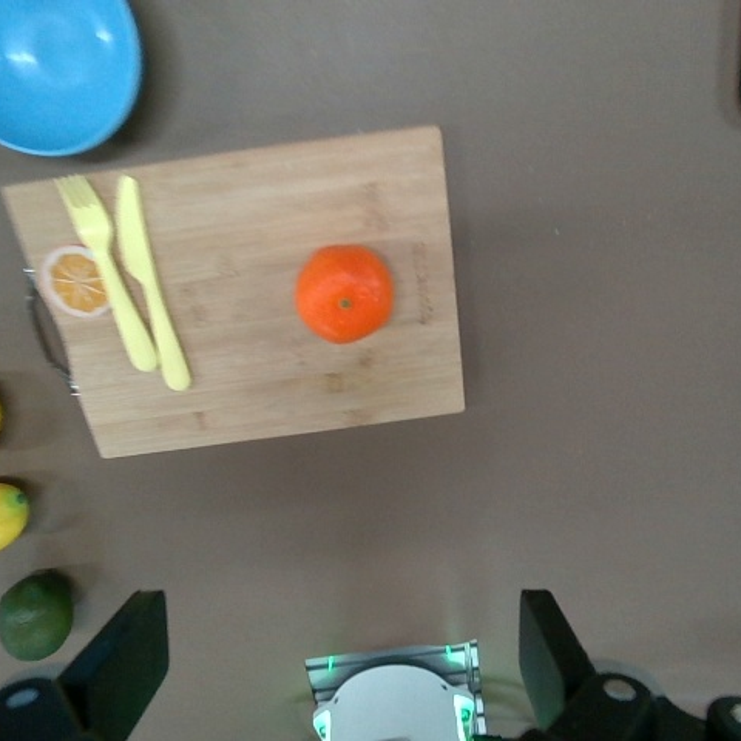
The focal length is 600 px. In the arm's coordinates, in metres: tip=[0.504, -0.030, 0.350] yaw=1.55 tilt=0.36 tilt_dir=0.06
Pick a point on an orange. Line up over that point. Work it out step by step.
Orange: pixel (345, 294)
Spot straight below the gripper: (353, 288)
Error right in the picture ≈ -0.006 m
Error up in the picture ≈ -0.004 m
Picture right, in the arm's axes = (cos(yaw), sin(yaw)) = (cos(1.55), sin(1.55)) = (0.021, 1.000)
Picture up, in the arm's axes = (-sin(yaw), cos(yaw)) = (-1.000, 0.021)
Move = error right × picture right + error up × picture up = -0.006 × (0.021, 1.000) + (-0.004) × (-1.000, 0.021) = (0.004, -0.006) m
Target = tip + move = (0.504, -0.030) + (0.004, -0.006) = (0.508, -0.036) m
Length of the move = √(0.004² + (-0.006)²) = 0.007 m
Already lined up (within 0.02 m)? 0.007 < 0.02, so yes
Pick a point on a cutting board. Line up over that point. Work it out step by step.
Cutting board: pixel (235, 219)
Spot straight below the gripper: (353, 288)
Error right in the picture ≈ -0.090 m
Error up in the picture ≈ 0.039 m
Picture right, in the arm's axes = (cos(yaw), sin(yaw)) = (cos(1.55), sin(1.55)) = (0.021, 1.000)
Picture up, in the arm's axes = (-sin(yaw), cos(yaw)) = (-1.000, 0.021)
Move = error right × picture right + error up × picture up = -0.090 × (0.021, 1.000) + 0.039 × (-1.000, 0.021) = (-0.041, -0.089) m
Target = tip + move = (0.504, -0.030) + (-0.041, -0.089) = (0.463, -0.119) m
Length of the move = √((-0.041)² + (-0.089)²) = 0.098 m
Already lined up (within 0.02 m)? 0.098 ≥ 0.02, so no
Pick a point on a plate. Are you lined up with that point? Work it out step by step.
Plate: pixel (43, 76)
Spot straight below the gripper: (353, 288)
Error right in the picture ≈ -0.209 m
Error up in the picture ≈ 0.142 m
Picture right, in the arm's axes = (cos(yaw), sin(yaw)) = (cos(1.55), sin(1.55)) = (0.021, 1.000)
Picture up, in the arm's axes = (-sin(yaw), cos(yaw)) = (-1.000, 0.021)
Move = error right × picture right + error up × picture up = -0.209 × (0.021, 1.000) + 0.142 × (-1.000, 0.021) = (-0.146, -0.206) m
Target = tip + move = (0.504, -0.030) + (-0.146, -0.206) = (0.358, -0.236) m
Length of the move = √((-0.146)² + (-0.206)²) = 0.252 m
Lined up (within 0.02 m)? 0.252 ≥ 0.02, so no
